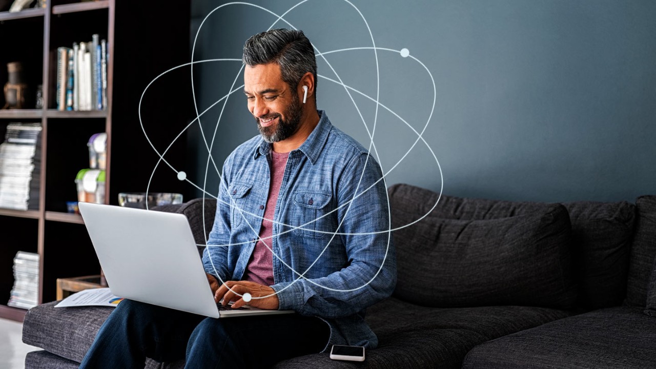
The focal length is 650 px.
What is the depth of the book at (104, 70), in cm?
327.5
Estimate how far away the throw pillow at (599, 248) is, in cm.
228.9
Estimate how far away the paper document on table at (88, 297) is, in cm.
226.4
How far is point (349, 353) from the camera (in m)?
1.577
